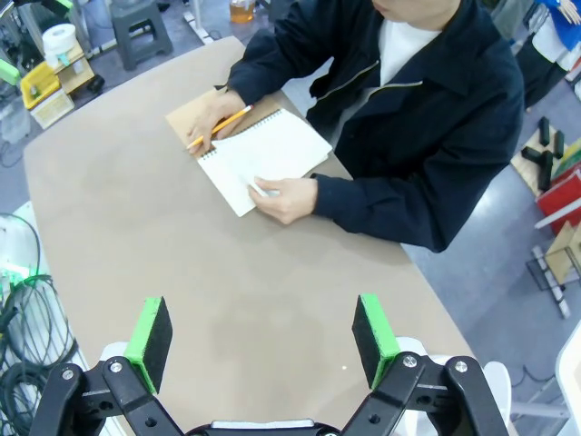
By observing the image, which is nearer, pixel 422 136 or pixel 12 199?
pixel 422 136

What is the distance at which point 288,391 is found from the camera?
1.594 ft

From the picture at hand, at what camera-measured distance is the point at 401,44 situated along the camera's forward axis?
474 mm

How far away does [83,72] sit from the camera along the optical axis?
1.519 meters

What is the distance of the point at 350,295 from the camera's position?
0.545 meters

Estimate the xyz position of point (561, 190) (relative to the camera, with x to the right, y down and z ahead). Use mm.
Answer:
(1594, -211, 1472)

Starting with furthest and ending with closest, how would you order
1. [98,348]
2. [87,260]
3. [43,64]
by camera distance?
[43,64] > [87,260] > [98,348]

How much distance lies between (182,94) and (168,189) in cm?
23.0

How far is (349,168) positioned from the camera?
0.714m

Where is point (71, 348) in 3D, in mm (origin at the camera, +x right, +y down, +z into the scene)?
(-494, 274, 591)

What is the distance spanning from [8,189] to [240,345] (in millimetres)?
1914

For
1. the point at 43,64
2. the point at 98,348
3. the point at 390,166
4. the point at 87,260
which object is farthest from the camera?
the point at 43,64

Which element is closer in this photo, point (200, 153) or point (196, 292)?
point (196, 292)

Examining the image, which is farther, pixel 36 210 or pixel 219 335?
pixel 36 210

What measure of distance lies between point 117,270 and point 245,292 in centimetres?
23.4

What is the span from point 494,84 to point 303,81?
1556mm

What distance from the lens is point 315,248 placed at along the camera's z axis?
0.568m

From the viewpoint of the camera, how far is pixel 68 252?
1.725ft

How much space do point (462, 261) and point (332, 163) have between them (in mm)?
1259

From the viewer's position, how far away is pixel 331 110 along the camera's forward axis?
697 mm

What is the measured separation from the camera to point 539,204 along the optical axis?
1.684m

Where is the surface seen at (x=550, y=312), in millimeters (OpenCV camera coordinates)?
(1544, 516, 1483)

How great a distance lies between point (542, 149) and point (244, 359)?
2.410m
